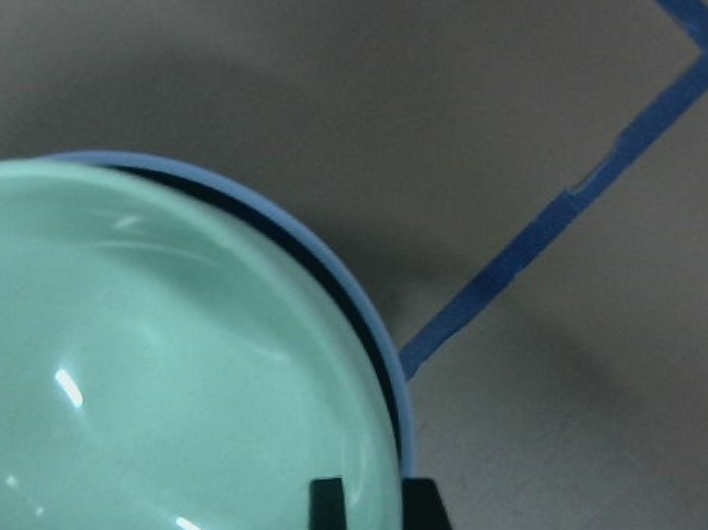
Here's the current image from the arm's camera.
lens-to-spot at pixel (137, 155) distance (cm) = 23
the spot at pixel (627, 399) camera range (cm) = 25
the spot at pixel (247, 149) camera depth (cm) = 23
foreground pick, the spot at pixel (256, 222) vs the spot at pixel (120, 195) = spot at pixel (120, 195)
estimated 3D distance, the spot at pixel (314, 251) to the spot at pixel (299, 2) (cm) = 8
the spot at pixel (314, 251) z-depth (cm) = 20
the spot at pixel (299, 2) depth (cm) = 23
